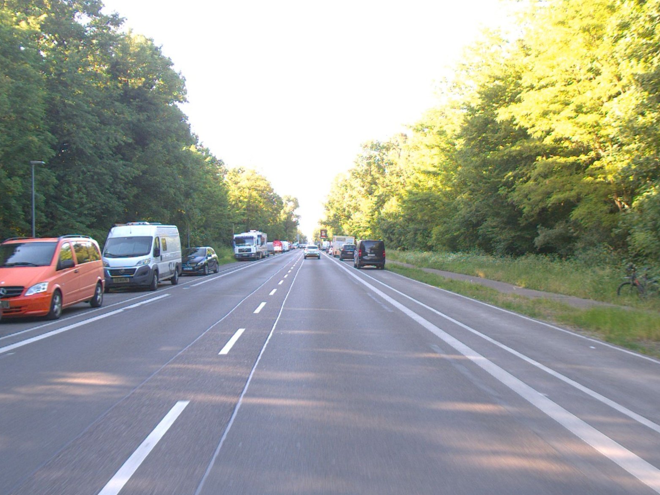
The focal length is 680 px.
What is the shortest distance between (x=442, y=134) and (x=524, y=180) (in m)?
24.2

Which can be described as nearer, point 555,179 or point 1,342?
point 1,342

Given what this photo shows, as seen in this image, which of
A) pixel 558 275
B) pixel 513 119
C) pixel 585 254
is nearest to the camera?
pixel 558 275

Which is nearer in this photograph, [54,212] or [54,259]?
[54,259]

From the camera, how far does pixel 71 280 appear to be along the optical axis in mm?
16579

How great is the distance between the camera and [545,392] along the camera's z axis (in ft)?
24.2

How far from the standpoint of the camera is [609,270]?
21.5 metres

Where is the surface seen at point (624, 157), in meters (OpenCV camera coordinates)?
(9.57, -2.79, 22.18)

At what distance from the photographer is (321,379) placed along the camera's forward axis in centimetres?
779

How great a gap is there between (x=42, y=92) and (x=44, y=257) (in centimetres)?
1595

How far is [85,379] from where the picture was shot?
8.06 meters

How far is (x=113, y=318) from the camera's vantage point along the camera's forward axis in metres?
15.2

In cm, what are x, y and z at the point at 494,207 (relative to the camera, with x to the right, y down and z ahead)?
(811, -190, 3379)

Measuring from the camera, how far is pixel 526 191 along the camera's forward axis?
97.2ft

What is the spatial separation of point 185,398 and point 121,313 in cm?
1023

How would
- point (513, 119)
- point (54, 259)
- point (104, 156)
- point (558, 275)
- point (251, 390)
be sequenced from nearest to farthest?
point (251, 390), point (54, 259), point (558, 275), point (513, 119), point (104, 156)

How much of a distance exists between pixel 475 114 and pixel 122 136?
65.6 ft

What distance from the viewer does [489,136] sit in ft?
114

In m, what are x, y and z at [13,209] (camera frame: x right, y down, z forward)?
(-13.64, -1.55, 29.52)

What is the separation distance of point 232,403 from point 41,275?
10.3 m

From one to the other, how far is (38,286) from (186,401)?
32.6 feet

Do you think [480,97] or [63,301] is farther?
[480,97]

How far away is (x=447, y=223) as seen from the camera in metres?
53.4
